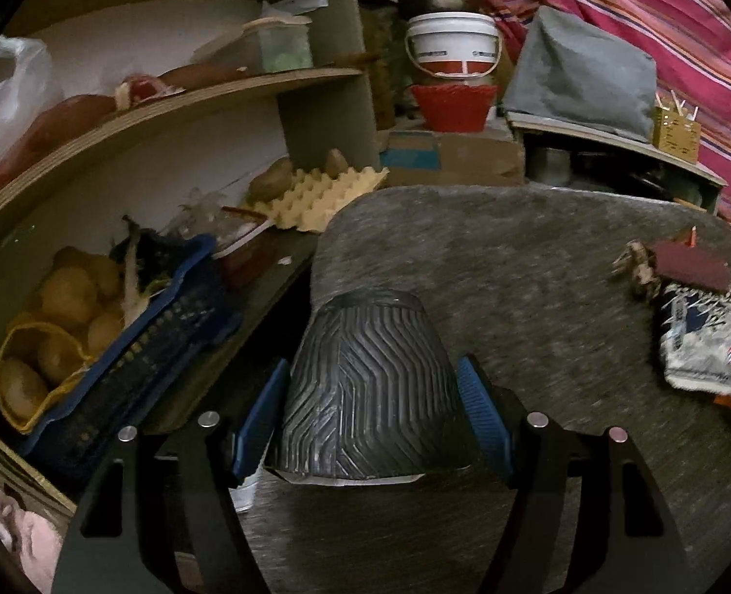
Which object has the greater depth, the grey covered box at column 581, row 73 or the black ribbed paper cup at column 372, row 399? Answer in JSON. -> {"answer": "grey covered box"}
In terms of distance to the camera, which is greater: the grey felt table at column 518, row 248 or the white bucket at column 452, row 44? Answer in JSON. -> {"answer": "white bucket"}
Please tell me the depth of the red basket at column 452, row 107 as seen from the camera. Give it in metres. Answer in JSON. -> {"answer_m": 0.606}
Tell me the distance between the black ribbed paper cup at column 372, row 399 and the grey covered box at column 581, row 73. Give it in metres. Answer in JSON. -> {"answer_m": 0.964}
